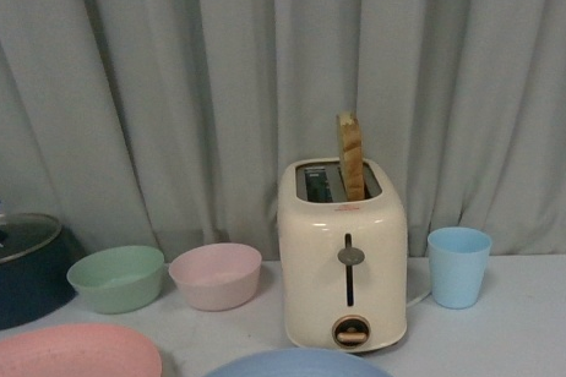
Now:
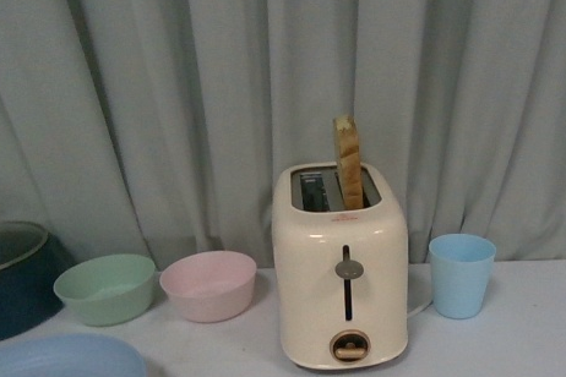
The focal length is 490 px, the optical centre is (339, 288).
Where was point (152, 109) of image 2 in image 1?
[163, 106]
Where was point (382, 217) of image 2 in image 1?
[383, 207]
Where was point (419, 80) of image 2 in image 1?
[419, 79]
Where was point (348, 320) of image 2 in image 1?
[350, 305]
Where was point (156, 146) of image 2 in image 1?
[166, 141]
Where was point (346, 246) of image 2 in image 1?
[348, 234]
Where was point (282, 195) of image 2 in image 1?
[287, 187]
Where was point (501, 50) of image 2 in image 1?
[497, 51]
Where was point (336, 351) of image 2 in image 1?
[338, 336]
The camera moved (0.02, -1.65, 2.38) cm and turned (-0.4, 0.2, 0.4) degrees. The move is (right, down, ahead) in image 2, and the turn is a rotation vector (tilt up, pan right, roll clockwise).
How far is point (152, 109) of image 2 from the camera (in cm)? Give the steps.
Same point in image 1: (163, 106)
Lens distortion: small
Corrected for the turn = (163, 106) rotated by (0.4, -0.2, -0.4) degrees = (159, 103)
Shift in x = 159 - 152 = 7 px, too small to triangulate
Depth by eye: about 58.4 cm
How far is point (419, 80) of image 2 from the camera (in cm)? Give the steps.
Same point in image 1: (419, 79)
Lens distortion: small
Corrected for the turn = (419, 79) rotated by (0.4, -0.2, -0.4) degrees = (416, 75)
Shift in y = 75 - 80 = -5 px, too small to triangulate
Depth by eye: about 56.8 cm
